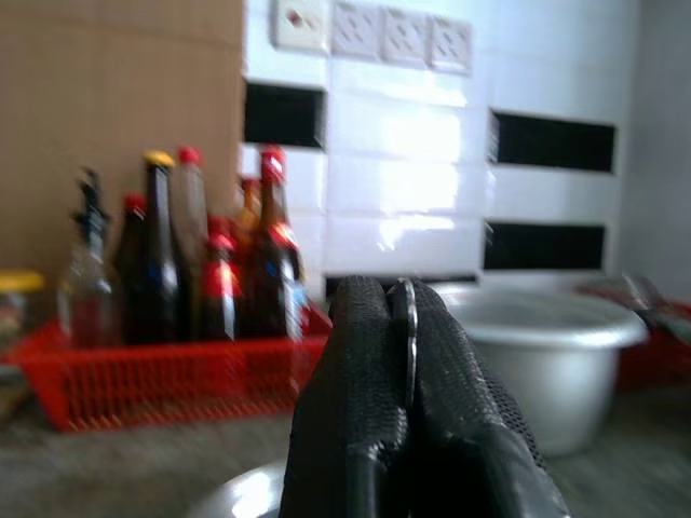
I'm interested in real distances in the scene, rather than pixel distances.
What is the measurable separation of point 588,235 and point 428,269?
34.2cm

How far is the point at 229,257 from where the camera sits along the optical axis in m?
0.45

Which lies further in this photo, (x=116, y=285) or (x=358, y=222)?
(x=358, y=222)

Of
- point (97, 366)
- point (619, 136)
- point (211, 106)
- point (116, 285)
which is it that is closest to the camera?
point (97, 366)

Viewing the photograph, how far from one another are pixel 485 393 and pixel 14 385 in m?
0.58

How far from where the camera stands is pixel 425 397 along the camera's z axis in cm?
6.1

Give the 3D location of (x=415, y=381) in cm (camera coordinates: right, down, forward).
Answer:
(1.0, 1.9, 6.4)

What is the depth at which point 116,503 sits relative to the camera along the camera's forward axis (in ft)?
1.01

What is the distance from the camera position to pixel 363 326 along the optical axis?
7.2cm

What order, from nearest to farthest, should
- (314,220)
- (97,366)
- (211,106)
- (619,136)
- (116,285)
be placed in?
(97,366) → (116,285) → (211,106) → (314,220) → (619,136)

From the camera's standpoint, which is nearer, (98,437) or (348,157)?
(98,437)

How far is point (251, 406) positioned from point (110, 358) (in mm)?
140

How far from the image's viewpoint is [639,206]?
32.42 inches

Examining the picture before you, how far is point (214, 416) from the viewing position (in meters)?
0.43

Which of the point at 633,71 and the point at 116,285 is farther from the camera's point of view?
the point at 633,71

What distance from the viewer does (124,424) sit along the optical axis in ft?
1.33

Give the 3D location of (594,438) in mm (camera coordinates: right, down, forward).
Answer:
(243, 181, 426)

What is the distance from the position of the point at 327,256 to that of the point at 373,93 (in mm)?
273

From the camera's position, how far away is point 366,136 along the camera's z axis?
70.6 centimetres

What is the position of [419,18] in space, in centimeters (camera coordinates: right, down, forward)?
(12.0, -38.5, 71.3)

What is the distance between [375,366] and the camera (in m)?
0.06

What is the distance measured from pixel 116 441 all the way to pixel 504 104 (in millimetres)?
761

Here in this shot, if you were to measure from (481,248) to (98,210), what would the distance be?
0.60m
